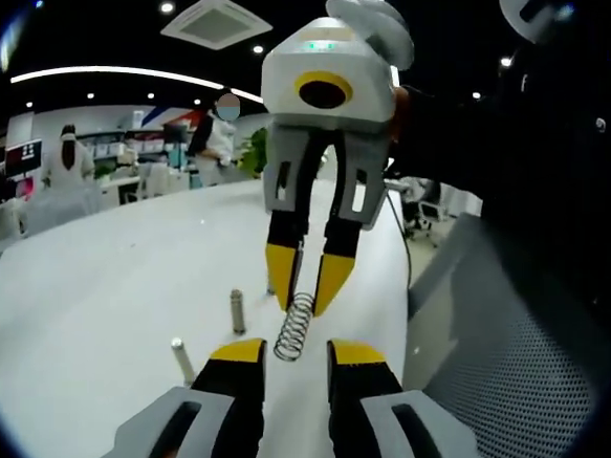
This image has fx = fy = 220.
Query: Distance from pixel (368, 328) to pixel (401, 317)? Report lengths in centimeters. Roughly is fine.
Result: About 6cm.
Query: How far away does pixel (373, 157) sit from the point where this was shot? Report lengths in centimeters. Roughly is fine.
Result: About 13cm.
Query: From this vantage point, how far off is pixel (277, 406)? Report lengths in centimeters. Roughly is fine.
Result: About 15cm.
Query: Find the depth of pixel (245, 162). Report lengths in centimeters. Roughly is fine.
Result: About 102cm.
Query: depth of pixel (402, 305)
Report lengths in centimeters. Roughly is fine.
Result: About 31cm.
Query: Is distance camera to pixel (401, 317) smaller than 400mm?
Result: Yes.
